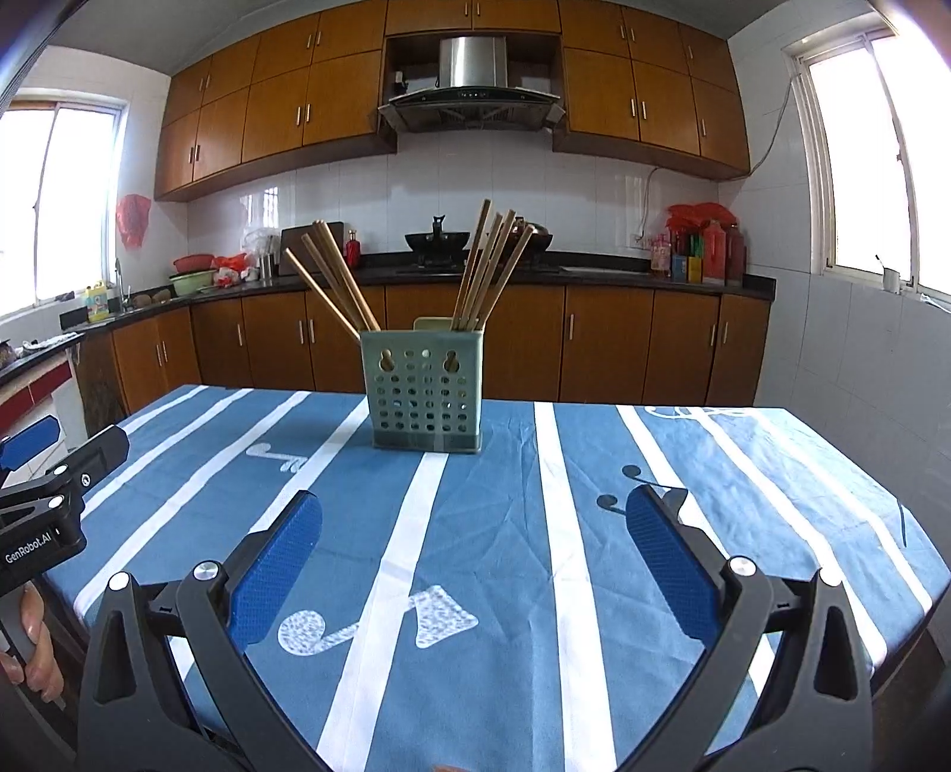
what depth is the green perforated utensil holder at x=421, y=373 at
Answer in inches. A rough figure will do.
15

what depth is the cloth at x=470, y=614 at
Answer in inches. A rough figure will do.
8

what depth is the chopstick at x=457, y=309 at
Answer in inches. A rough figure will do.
14

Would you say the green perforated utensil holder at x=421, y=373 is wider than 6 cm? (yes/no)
yes

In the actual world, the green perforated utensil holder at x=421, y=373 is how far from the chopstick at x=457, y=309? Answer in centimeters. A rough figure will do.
8

